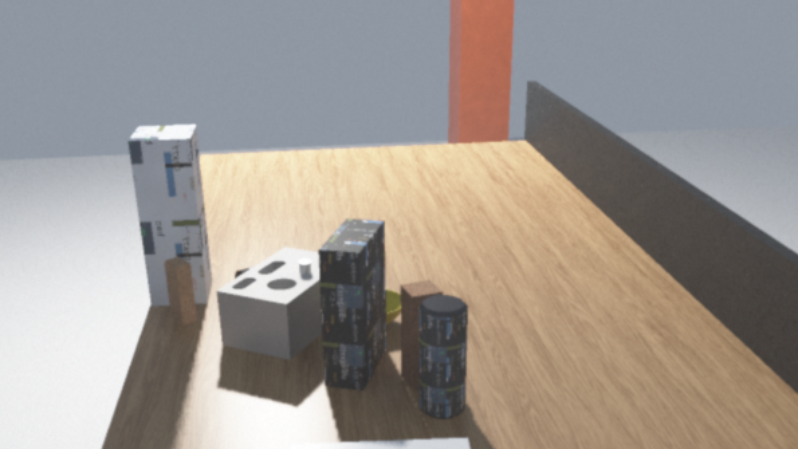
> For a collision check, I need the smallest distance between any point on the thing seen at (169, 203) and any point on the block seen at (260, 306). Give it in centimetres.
10 cm.
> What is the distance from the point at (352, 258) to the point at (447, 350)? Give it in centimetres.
15 cm.
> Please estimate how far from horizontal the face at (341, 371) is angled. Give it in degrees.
90°.
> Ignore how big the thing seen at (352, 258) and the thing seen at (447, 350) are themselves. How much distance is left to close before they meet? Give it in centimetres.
7 cm.
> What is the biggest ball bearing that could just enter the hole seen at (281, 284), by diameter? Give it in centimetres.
4 cm.
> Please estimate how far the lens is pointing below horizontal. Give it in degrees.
19°.
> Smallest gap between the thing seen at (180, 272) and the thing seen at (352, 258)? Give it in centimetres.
23 cm.
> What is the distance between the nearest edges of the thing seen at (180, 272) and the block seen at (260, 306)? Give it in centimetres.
7 cm.
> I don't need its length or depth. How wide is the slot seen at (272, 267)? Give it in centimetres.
2 cm.
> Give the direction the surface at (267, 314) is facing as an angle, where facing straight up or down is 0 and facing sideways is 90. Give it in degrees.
90°.
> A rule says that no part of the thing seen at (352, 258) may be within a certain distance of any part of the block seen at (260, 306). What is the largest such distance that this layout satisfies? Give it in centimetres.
5 cm.
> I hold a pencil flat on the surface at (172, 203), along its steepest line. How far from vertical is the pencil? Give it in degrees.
0°.
